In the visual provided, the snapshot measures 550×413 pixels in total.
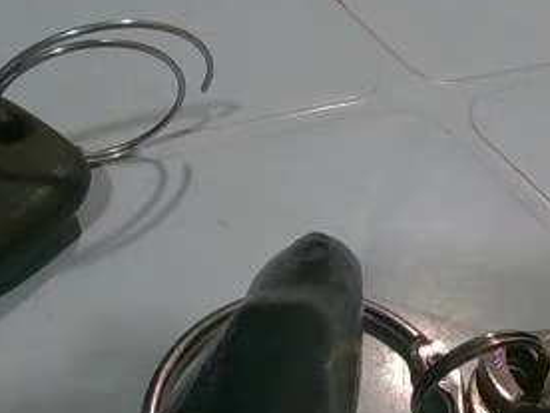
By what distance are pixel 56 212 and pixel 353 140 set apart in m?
0.05

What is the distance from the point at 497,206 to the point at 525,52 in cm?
4.7

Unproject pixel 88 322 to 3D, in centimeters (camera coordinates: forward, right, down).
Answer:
(11.2, -2.4, 1.5)

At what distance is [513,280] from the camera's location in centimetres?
11.7

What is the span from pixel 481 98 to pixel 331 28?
0.112ft

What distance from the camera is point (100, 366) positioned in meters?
0.11

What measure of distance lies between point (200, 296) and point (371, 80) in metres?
0.06

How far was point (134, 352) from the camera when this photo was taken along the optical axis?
0.358 feet

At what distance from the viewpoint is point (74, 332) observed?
0.366 feet

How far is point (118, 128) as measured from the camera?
13.9 centimetres

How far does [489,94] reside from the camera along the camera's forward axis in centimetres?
15.1

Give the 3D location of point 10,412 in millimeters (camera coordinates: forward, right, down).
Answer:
(104, -31, 25)

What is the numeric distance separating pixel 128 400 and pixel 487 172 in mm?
69

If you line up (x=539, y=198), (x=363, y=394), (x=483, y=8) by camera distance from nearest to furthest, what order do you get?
(x=363, y=394) < (x=539, y=198) < (x=483, y=8)

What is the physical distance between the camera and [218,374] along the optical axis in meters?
0.08

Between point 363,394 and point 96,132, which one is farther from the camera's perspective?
point 96,132

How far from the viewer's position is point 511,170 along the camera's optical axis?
136 millimetres

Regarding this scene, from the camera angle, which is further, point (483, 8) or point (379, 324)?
point (483, 8)

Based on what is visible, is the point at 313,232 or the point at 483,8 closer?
the point at 313,232

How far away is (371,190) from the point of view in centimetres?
13.1

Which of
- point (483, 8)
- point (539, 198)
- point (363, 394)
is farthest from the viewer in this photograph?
point (483, 8)

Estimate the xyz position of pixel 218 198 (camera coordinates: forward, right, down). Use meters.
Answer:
(0.128, -0.008, -0.001)
